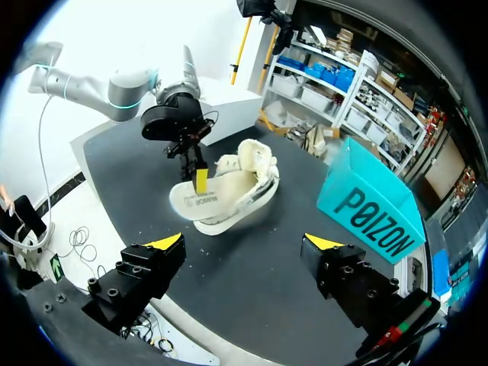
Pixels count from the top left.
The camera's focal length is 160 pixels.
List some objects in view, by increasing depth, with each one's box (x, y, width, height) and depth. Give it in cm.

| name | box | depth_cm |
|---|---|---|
| white shoe | [169, 140, 110, 96] | 33.3 |
| white box | [198, 77, 64, 69] | 52.1 |
| cardboard box | [351, 136, 30, 25] | 144.6 |
| white plastic bin | [366, 122, 21, 24] | 151.0 |
| white box | [347, 108, 22, 23] | 159.2 |
| white box | [301, 87, 31, 25] | 183.1 |
| cardboard box | [323, 127, 17, 12] | 183.3 |
| white plastic bin | [272, 75, 28, 23] | 189.7 |

